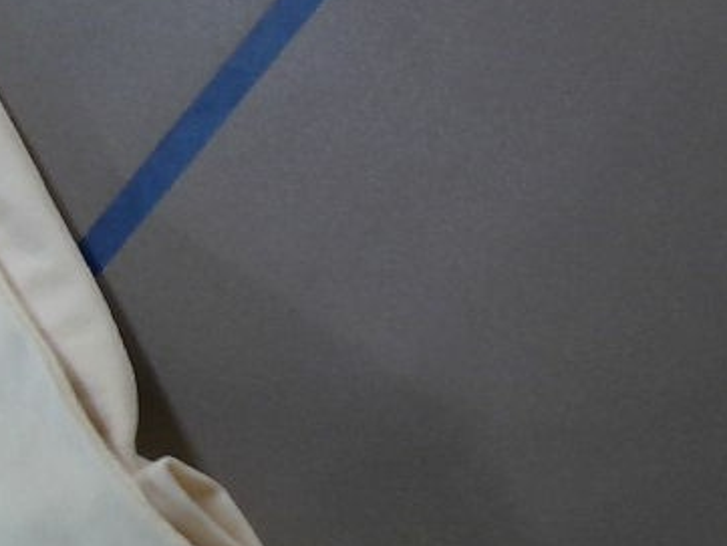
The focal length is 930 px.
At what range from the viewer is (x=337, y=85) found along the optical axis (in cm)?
21.8

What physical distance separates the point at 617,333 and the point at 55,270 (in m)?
0.126

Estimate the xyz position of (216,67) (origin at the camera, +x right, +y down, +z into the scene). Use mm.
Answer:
(-35, -49, 229)

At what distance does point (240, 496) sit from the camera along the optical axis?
7.98 inches

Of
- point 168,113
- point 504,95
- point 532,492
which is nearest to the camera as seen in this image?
point 532,492

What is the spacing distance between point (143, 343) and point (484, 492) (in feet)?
0.285

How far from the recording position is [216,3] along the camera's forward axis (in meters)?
0.233

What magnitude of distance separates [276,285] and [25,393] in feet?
0.196

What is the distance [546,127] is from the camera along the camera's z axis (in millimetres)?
202

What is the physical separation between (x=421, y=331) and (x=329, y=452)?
3.3 centimetres

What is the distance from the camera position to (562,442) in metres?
0.186

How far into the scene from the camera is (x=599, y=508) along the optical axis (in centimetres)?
18.1

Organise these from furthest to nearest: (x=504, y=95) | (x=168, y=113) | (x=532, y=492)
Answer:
1. (x=168, y=113)
2. (x=504, y=95)
3. (x=532, y=492)

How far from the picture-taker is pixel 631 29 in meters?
0.202

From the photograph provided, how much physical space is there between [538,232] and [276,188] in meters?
0.061

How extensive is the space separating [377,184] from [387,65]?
2.8 cm

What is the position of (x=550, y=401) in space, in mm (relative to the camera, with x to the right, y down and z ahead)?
(38, 26, 189)

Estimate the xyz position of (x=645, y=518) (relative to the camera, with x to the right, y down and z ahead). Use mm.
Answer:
(55, 48, 178)

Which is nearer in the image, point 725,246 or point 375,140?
point 725,246

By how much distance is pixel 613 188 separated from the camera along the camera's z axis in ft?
0.639

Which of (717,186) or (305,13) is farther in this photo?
(305,13)

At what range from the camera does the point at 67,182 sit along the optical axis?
0.769 feet

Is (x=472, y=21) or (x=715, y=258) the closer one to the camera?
(x=715, y=258)
